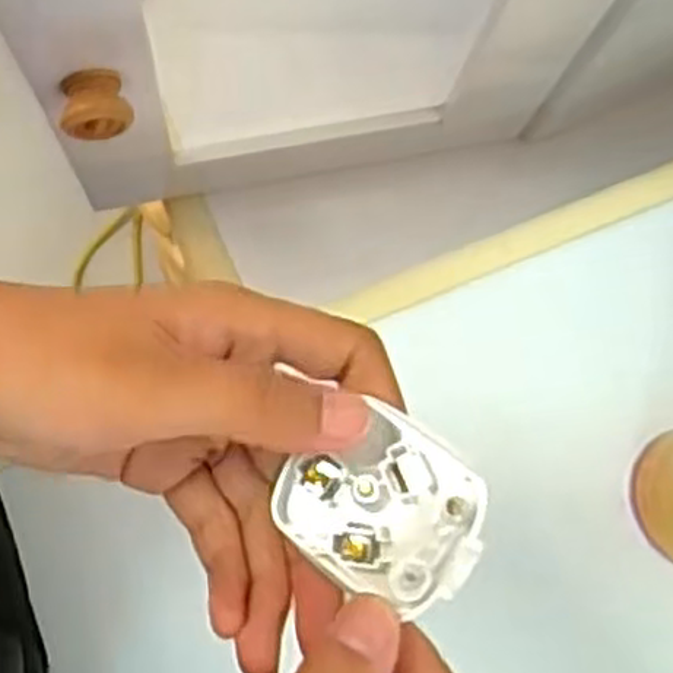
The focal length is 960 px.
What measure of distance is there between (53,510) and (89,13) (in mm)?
242

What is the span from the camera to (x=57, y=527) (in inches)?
18.85

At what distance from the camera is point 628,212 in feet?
1.705

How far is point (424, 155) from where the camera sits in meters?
0.660

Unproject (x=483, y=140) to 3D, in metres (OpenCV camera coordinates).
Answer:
(0.100, -0.136, 0.661)

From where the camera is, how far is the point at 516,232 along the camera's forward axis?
51.4 cm

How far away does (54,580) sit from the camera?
1.561 feet

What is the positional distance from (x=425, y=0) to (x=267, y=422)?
48.4 cm

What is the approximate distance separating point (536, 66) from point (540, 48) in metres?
0.021

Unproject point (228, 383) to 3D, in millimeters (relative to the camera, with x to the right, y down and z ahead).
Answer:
(-28, 11, 244)

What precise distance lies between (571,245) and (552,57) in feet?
0.368

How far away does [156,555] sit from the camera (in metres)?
0.484

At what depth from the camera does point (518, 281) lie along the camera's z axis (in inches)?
20.00

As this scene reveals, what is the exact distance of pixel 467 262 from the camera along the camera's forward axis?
1.669ft

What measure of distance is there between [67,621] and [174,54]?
397 millimetres

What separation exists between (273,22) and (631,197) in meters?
0.290

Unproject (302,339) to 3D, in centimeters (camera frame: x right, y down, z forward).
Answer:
(-1.0, 0.0, 26.7)

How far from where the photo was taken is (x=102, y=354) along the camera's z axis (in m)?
0.239
